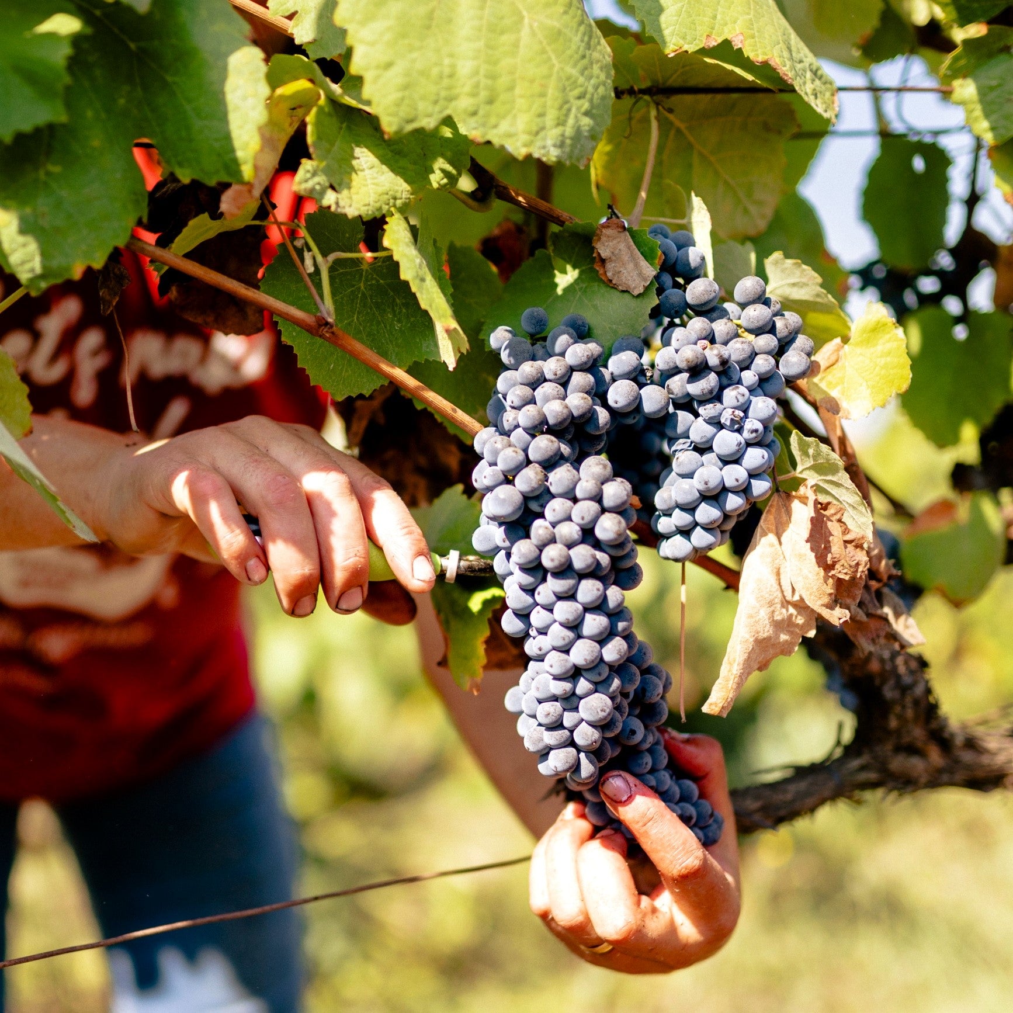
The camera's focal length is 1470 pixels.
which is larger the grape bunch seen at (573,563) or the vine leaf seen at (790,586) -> grape bunch
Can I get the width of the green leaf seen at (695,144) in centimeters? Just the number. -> 10.6
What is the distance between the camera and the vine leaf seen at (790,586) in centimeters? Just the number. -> 72.1
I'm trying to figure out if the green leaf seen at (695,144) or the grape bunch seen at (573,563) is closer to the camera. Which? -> grape bunch
